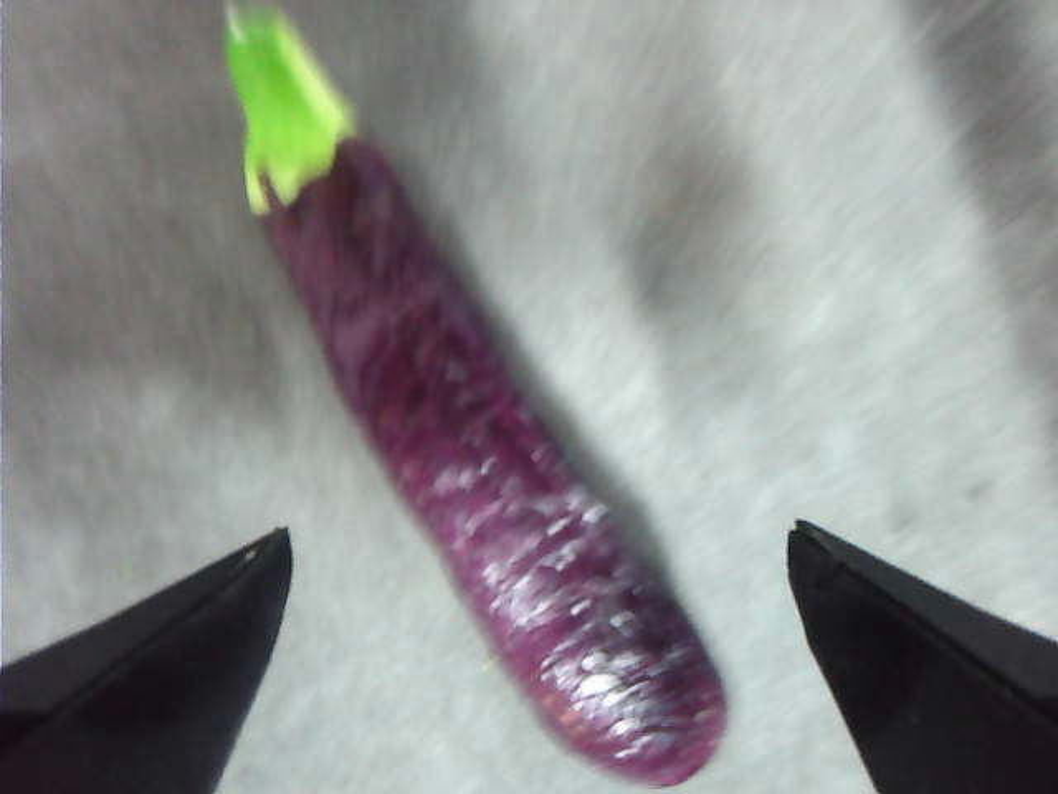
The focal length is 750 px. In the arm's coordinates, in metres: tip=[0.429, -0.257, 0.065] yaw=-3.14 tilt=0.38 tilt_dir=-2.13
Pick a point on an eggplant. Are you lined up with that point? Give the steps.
Eggplant: at (495, 498)
Spot straight below the gripper: (522, 528)
Error right in the image ≈ -0.005 m
Error up in the image ≈ 0.006 m
Image right, in the arm's axes = (cos(yaw), sin(yaw)) = (cos(-3.14), sin(-3.14)) = (-1.000, -0.002)
Image up, in the arm's axes = (-sin(yaw), cos(yaw)) = (0.002, -1.000)
Move = error right * image right + error up * image up = -0.005 * (-1.000, -0.002) + 0.006 * (0.002, -1.000) = (0.005, -0.006) m
Target = tip + move = (0.429, -0.257) + (0.005, -0.006) = (0.434, -0.263) m
Length of the move = sqrt(0.005^2 + (-0.006)^2) = 0.008 m
Lined up (within 0.02 m)? 0.008 < 0.02, so yes
